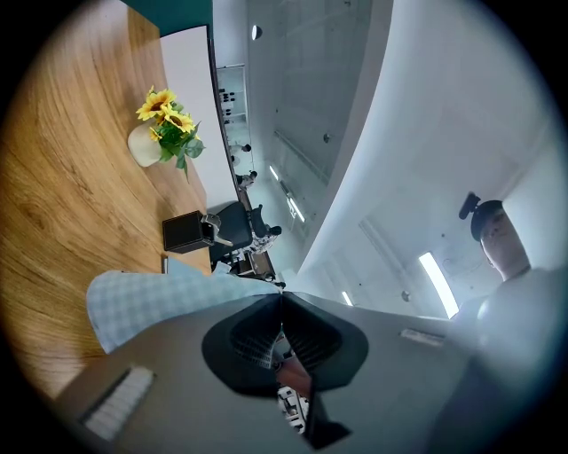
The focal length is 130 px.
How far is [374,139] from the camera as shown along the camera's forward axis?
1154 millimetres

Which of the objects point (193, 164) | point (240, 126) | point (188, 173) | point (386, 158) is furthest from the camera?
point (240, 126)

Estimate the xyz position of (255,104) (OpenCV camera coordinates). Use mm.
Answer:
(-1041, -4373, 3780)

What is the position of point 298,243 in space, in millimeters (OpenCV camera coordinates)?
(533, 669, 4833)

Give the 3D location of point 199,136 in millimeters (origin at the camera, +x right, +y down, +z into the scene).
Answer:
(-459, -479, 574)

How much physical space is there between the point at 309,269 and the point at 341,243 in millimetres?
1644

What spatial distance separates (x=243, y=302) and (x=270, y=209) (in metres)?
5.029

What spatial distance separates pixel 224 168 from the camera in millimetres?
784

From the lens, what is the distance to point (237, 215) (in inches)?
43.63

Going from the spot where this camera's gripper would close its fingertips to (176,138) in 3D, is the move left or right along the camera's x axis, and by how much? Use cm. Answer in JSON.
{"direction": "left", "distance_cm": 27.0}

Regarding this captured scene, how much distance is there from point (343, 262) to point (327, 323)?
159.69 inches

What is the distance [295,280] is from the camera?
14.074 ft

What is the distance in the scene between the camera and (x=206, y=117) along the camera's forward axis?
1.673 ft

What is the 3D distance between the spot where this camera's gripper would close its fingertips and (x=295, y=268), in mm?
4512

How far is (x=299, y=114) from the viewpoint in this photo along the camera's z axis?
10.590ft

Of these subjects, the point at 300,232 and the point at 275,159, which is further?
the point at 275,159

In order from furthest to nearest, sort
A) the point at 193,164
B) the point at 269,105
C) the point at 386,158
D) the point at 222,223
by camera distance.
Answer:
the point at 269,105 → the point at 386,158 → the point at 222,223 → the point at 193,164

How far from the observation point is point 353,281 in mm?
3369

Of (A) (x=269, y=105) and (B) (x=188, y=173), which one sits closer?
(B) (x=188, y=173)

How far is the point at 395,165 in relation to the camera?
1540mm

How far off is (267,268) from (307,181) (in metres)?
3.068

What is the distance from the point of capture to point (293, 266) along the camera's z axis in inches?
177.00

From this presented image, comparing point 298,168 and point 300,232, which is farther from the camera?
point 300,232

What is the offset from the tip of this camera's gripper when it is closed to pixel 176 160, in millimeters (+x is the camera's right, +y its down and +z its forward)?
(-464, -326, 333)

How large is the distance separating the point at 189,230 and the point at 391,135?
203.7 cm

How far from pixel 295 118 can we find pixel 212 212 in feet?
13.472

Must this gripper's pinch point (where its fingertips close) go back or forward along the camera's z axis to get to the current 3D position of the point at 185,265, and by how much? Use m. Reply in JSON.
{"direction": "forward", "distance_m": 0.244}
